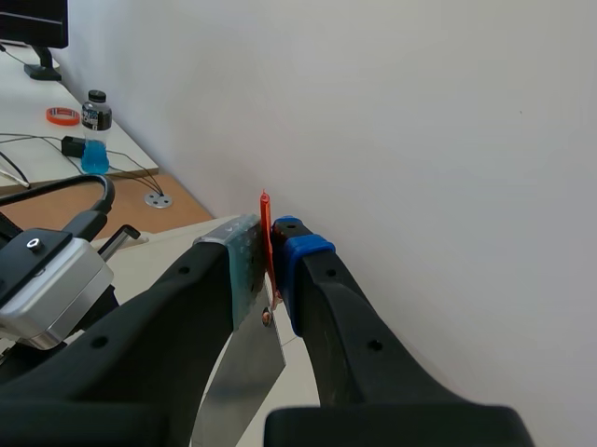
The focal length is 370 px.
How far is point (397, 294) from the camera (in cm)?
70.8
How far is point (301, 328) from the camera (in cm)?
10.3
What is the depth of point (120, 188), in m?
1.008
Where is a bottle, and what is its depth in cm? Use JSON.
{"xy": [96, 116], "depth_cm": 91.5}
